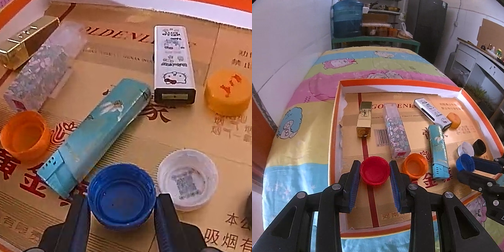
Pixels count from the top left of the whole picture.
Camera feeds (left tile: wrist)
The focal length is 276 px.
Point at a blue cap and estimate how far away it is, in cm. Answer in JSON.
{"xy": [120, 195], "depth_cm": 12.7}
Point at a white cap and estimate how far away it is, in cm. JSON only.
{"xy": [186, 179], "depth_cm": 13.7}
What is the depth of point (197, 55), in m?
0.195
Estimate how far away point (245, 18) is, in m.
0.204
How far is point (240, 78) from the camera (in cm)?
15.9
